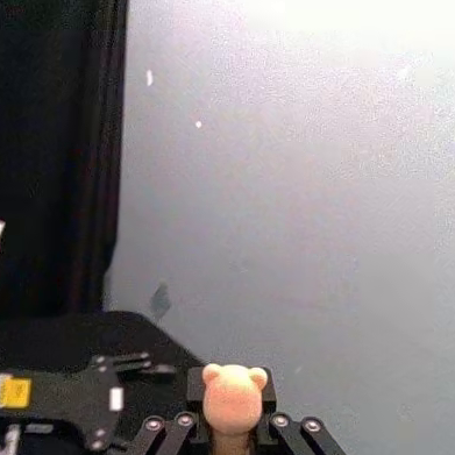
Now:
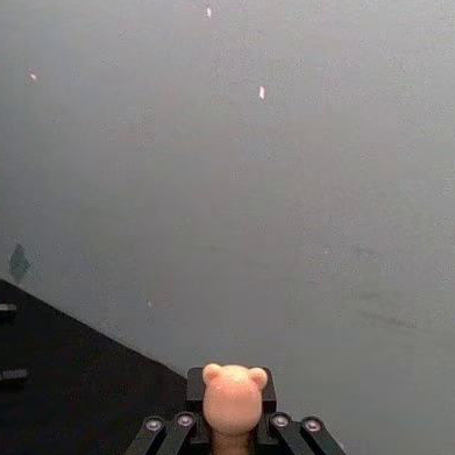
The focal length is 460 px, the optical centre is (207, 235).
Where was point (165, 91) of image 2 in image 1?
[341, 152]
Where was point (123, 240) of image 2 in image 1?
[274, 299]
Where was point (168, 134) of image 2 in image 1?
[338, 197]
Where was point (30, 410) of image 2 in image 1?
out of view
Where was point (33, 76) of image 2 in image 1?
[196, 124]
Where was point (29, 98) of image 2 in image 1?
[191, 145]
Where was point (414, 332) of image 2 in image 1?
out of view
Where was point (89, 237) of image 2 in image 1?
[236, 290]
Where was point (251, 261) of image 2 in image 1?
[428, 350]
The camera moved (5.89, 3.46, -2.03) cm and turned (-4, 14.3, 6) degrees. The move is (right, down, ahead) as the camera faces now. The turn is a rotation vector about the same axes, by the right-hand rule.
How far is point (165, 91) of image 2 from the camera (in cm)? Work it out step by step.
Same point in image 1: (341, 152)
Lens distortion: small
With the camera's turn undone = (341, 152) rotated by (4, -14.3, -6) degrees = (213, 115)
Parallax in x = 213 − 165 = 48 px
Pixels from centre = 213 − 207 = 6 px
Depth = (focal length × move right − pixels from centre × move ahead) ÷ parallax = (460 × 5.89 − 6 × (-2.03)) ÷ 48 = (2709.4 − (-12.18)) ÷ 48 = 2721.58 ÷ 48 = 56.7 cm
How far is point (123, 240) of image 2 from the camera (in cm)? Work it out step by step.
Same point in image 1: (274, 299)
Lens distortion: small
With the camera's turn undone = (274, 299) rotated by (4, -14.3, -6) degrees = (163, 265)
Parallax in x = 163 − 123 = 40 px
Pixels from centre = 163 − 207 = -44 px
Depth = (focal length × move right − pixels from centre × move ahead) ÷ parallax = (460 × 5.89 − (-44) × (-2.03)) ÷ 40 = (2709.4 − 89.32) ÷ 40 = 2620.08 ÷ 40 = 65.5 cm
